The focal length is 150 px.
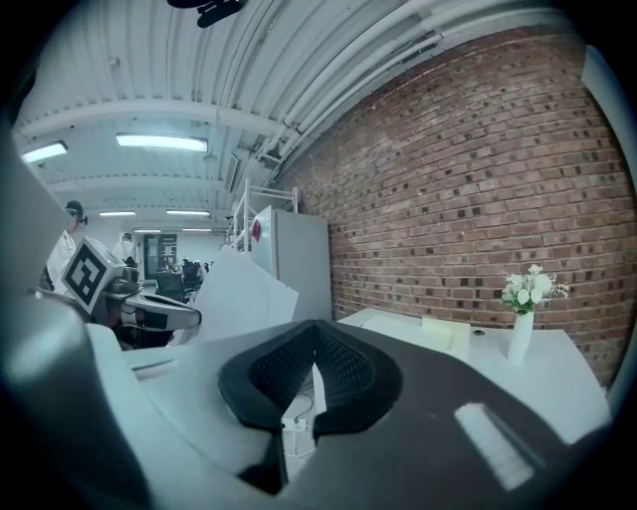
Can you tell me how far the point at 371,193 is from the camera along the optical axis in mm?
1027

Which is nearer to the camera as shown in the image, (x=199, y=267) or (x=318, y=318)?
(x=318, y=318)

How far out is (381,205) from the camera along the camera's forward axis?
3.186ft

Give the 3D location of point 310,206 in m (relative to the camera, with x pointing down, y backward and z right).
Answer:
(-0.501, -1.657, -0.095)

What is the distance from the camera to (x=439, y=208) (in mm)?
678

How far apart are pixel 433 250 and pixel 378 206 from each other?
0.47 m

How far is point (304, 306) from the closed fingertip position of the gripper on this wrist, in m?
1.08

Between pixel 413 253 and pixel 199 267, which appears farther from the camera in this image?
pixel 199 267

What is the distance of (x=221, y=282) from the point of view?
0.711 feet

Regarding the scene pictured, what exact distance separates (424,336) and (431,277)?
327mm

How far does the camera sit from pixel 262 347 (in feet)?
0.20

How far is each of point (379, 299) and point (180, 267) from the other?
6462mm

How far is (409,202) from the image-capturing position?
815mm

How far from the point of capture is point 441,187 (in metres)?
0.66

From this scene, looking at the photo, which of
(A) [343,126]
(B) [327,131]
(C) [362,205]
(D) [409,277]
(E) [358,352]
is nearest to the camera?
(E) [358,352]

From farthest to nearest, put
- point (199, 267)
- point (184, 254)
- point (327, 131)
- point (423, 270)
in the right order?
point (199, 267) → point (184, 254) → point (327, 131) → point (423, 270)

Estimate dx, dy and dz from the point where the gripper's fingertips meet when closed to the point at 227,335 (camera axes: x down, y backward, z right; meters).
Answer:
(0.076, -0.085, -0.132)

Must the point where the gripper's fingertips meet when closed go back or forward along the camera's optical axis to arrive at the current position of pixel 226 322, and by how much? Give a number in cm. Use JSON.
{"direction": "forward", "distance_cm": 9.1}

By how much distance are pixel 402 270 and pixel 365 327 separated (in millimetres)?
415

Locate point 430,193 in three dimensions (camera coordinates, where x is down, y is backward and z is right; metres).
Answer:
(-0.326, -0.708, 0.636)

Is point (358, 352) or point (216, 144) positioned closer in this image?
point (358, 352)

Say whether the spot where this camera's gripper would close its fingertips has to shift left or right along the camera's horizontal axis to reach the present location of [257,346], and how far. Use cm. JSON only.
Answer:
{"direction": "left", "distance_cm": 2.1}

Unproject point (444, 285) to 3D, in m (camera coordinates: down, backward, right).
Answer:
(0.186, -0.664, 0.682)

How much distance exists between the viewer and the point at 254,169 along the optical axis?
2.11m

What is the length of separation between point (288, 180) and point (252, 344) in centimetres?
235.5

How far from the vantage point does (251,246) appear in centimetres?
133.9

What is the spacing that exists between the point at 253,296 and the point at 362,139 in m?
1.37
